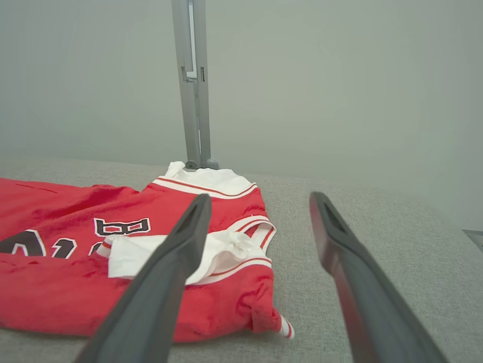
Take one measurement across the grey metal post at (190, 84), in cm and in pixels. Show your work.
Physical span ~ 7.6 cm
Opposite edges: (180, 85), (208, 83)
Apparent span = sqrt((208 - 180)**2 + (85 - 83)**2) = 28 px
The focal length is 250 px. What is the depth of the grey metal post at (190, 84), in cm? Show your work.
Distance = focal length * physical span / apparent span = 250 * 7.6 / 28 = 67.9 cm
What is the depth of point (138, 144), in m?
0.77
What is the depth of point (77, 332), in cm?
17.7
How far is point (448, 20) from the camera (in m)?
0.54
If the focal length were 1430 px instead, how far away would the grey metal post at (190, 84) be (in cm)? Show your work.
Distance = focal length * physical span / apparent span = 1430 * 7.6 / 28 = 388.1 cm
